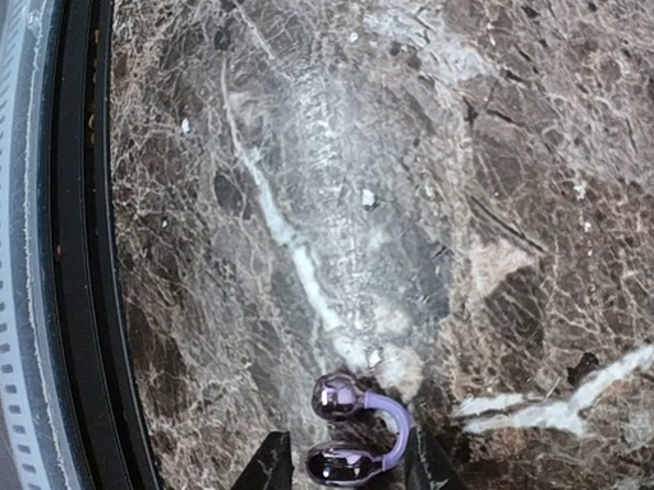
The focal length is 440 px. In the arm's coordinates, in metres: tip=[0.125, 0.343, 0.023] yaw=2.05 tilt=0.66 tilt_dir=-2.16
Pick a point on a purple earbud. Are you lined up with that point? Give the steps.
Purple earbud: at (346, 466)
Going straight down, the gripper lands at: (348, 451)
Offset right in the image: about 0.000 m
Offset up in the image: about -0.004 m
Image right, in the arm's axes = (cos(yaw), sin(yaw)) = (cos(2.05), sin(2.05)) = (-0.461, 0.887)
Image up, in the arm's axes = (-sin(yaw), cos(yaw)) = (-0.887, -0.461)
Move = offset right * image right + offset up * image up = 0.000 * (-0.461, 0.887) + (-0.004) * (-0.887, -0.461) = (0.004, 0.002) m
New position = tip + move = (0.125, 0.343) + (0.004, 0.002) = (0.129, 0.345) m
Length of the move = sqrt(0.004^2 + 0.002^2) = 0.004 m
Lined up (within 0.02 m)? 0.004 < 0.02, so yes
